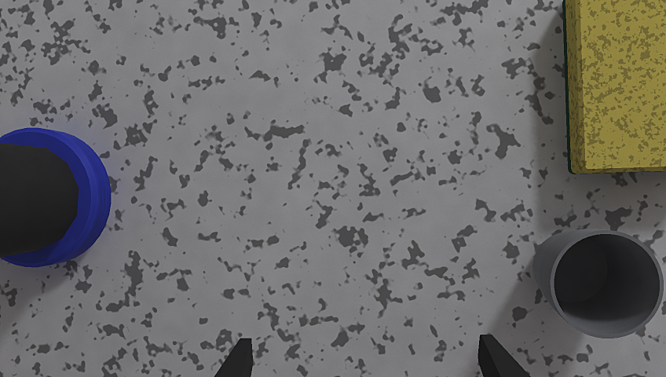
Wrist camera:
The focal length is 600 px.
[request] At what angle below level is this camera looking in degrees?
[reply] roughly 83 degrees
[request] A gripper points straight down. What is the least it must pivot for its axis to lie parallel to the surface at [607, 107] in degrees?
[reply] roughly 90 degrees
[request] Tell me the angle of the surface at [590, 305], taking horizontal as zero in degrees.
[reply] roughly 84 degrees
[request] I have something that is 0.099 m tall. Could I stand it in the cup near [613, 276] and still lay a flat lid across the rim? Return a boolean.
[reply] false
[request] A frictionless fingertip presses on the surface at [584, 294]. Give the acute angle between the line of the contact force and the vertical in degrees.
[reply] roughly 0 degrees
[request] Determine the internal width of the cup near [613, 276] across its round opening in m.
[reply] roughly 0.049 m
